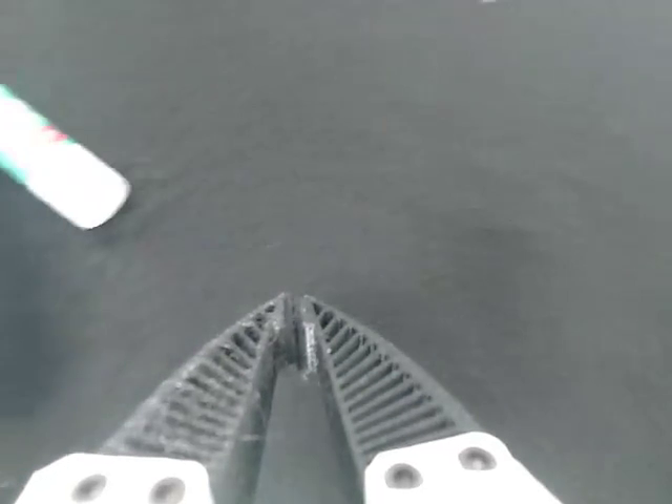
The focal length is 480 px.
The scene depth at pixel (390,216) is 206 millimeters.
Between pixel (434,246) and pixel (113,286), the object deeper in the scene is pixel (434,246).
The range from the camera to pixel (515,349) is 195 millimeters.
Comparing how far pixel (584,129) and pixel (313,477) are from the camera, the farther is pixel (584,129).
In the real scene, pixel (515,349) and pixel (390,216) are separated by 75 millimeters, point to point.
The camera is separated from pixel (499,402) by 186 millimeters.
A straight line from pixel (584,129) to pixel (113,286) would be 241 millimeters long.
